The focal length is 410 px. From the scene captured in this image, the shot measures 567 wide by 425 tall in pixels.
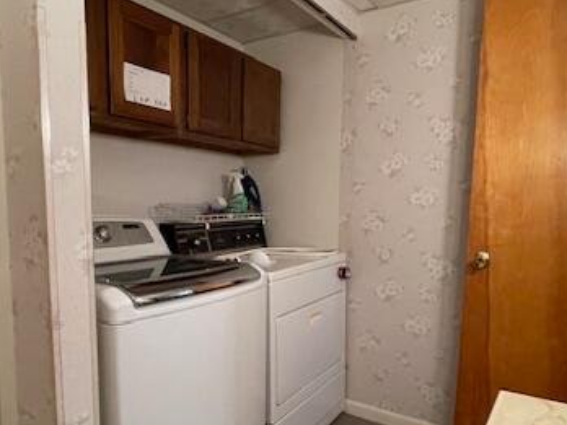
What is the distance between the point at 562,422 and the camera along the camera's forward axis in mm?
817

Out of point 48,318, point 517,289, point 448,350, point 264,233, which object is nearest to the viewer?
point 48,318

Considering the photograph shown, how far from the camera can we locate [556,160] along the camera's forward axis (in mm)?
1629

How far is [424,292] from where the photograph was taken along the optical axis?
2047 mm

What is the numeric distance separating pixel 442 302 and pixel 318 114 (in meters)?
1.20

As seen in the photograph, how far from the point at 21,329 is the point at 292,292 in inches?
39.1

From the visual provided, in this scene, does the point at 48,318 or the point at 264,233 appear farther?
the point at 264,233

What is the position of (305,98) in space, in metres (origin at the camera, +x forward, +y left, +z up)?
(2.39, -0.12, 0.62)

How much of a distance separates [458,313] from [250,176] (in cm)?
139

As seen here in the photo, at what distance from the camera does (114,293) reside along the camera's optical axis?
1057 mm

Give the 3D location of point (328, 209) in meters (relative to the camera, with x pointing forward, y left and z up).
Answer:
(2.31, -0.25, 0.00)

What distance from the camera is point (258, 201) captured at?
8.12 feet

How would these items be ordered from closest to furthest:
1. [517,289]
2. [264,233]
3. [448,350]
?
[517,289]
[448,350]
[264,233]

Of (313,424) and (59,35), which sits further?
(313,424)

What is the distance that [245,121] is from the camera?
2121mm

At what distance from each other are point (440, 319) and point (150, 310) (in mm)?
1494

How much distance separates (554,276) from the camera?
1.61 m

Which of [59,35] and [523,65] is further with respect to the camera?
[523,65]

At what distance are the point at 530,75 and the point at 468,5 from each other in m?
0.50

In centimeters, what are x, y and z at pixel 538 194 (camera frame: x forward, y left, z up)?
(165, -101, 5)

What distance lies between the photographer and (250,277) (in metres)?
1.46

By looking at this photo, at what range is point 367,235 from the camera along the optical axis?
2206mm

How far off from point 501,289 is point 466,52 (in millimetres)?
1077
